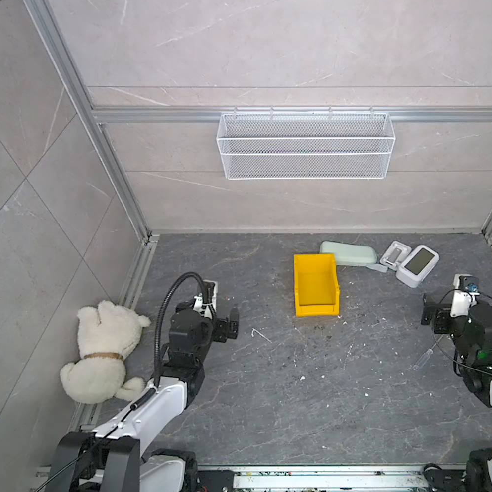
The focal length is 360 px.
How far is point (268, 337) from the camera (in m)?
0.98
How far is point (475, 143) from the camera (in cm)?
102.0
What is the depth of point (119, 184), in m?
1.08
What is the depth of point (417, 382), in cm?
90.5
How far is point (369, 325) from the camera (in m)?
1.01
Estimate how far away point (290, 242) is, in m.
1.21
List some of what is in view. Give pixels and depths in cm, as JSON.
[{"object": "yellow plastic bin", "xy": [317, 292], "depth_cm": 111.2}, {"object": "white digital display device", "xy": [421, 262], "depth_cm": 109.4}, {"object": "white teddy bear", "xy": [109, 331], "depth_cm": 89.2}, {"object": "small white open box", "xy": [393, 258], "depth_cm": 114.4}, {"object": "white wire mesh basket", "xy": [245, 152], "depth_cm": 102.4}]
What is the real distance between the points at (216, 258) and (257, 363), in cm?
39.0
